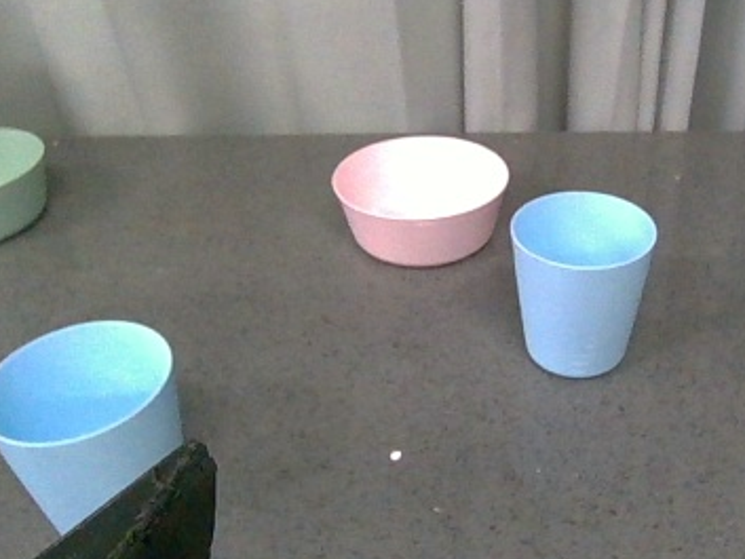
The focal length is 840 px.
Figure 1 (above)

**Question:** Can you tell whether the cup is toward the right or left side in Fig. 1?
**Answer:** Right.

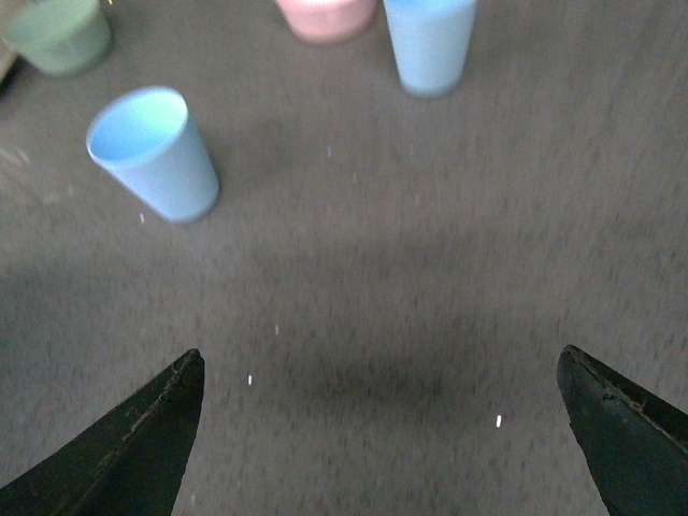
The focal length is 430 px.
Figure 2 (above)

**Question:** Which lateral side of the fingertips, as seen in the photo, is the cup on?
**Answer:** Left.

